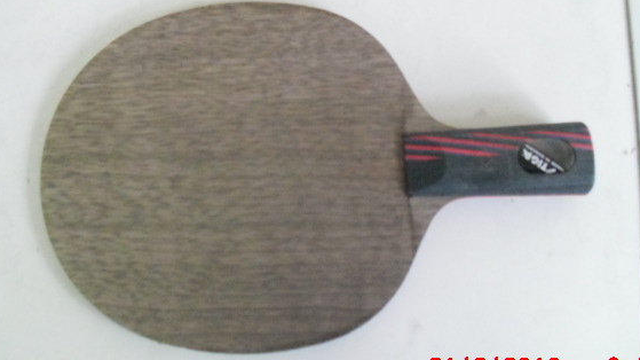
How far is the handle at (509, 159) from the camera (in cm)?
32.0
